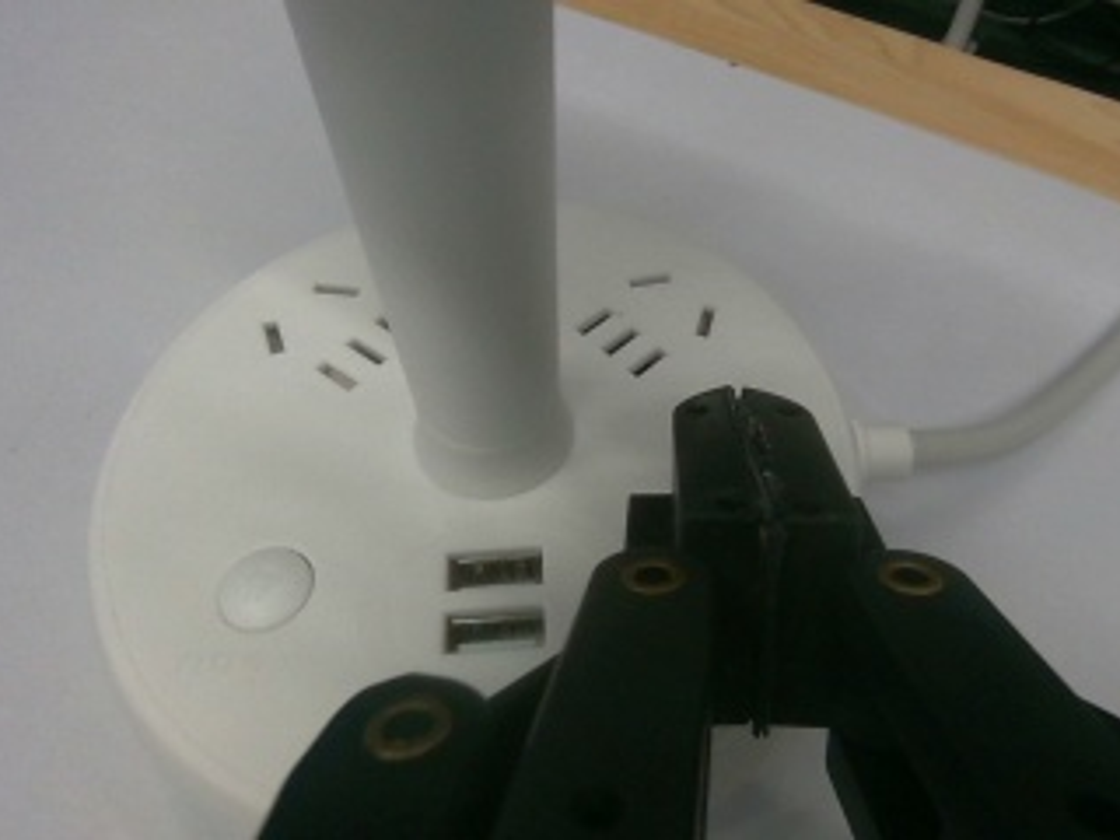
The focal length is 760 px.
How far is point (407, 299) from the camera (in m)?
0.09
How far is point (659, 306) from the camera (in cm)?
13.6
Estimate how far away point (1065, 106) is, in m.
0.28
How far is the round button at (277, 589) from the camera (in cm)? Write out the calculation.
Real size ≈ 1.2 cm
Edges: (218, 589), (313, 589)
Size in pixels = 313 - 218 = 95 px
Distance from the camera = focal length · real size / size in pixels = 760 · 1.2 / 95 = 9.6 cm
